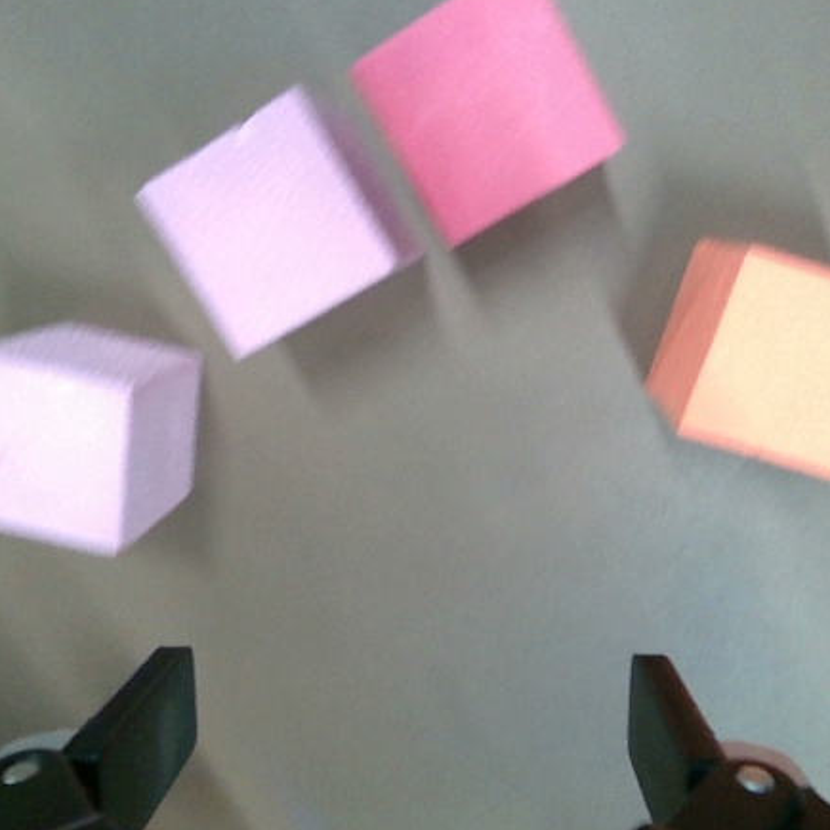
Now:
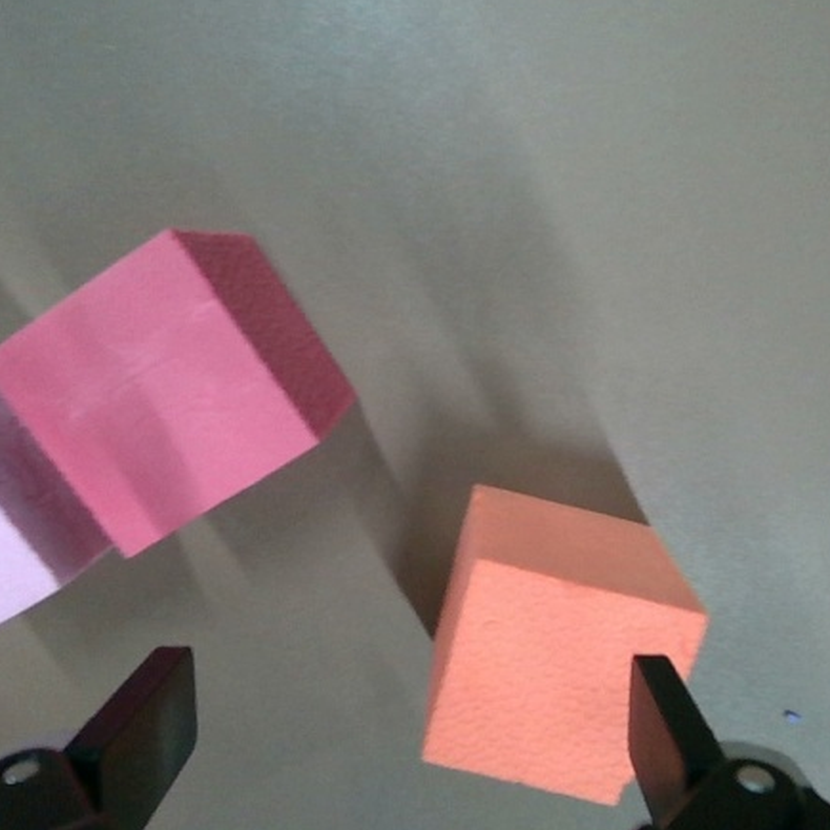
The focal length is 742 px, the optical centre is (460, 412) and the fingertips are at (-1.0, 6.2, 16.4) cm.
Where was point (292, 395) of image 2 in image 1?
[604, 106]
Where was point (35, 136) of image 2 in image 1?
out of view
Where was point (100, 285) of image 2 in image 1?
[459, 2]
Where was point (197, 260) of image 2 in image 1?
out of view
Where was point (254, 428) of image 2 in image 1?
[572, 132]
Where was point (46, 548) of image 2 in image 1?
[384, 234]
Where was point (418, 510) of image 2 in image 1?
[645, 265]
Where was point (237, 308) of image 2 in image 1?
[569, 27]
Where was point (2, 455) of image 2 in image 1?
[355, 154]
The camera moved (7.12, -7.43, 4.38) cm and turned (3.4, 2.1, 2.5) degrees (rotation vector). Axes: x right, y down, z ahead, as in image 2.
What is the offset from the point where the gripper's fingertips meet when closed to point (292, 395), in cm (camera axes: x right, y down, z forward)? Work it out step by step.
Same point in image 1: (604, 106)
Lens distortion: small
Corrected for the turn = (604, 106) rotated by (-3.4, -2.1, -2.5) degrees = (561, 153)
Shift in x = 561 − 292 = 269 px
Pixels from centre = 561 − 460 = 101 px
Depth = (focal length × move right − pixels from centre × move ahead) / shift = (742 × 7.12 − 101 × 4.38) / 269 = (5283.04 − 442.38) / 269 = 4840.66 / 269 = 18.0 cm
Right of the camera = (x − centre x) × depth / focal length = (292 − 460) × 18.0 / 742 = -4.1 cm
Down from the camera = (y − centre y) × depth / focal length = (395 − 412) × 18.0 / 742 = -0.4 cm
From the fingertips = (right, down, depth) − fingertips = (-4.1, -0.4, 18.0) − (-1.0, 6.2, 16.4) = (-3.1, -6.6, 1.6) cm
Is that point where the fingertips would close? no
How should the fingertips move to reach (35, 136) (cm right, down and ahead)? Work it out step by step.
Same point in image 1: out of view, so can't triangulate
Depth ≈ 22.1 cm
Right of the camera ≈ -12.8 cm
Down from the camera ≈ -8.3 cm
From the fingertips = (right, down, depth) − fingertips = (-12.8, -8.3, 22.1) − (-1.0, 6.2, 16.4) = (-11.8, -14.5, 5.7) cm
Is that point where the fingertips would close? no
